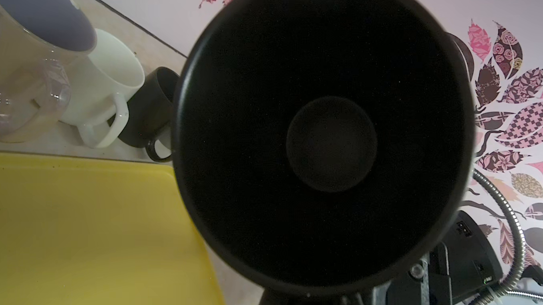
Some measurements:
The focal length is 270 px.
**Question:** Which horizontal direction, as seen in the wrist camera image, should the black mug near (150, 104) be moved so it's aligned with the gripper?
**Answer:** right

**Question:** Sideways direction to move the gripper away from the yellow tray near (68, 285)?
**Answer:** right

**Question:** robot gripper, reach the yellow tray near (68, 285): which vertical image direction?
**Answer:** down

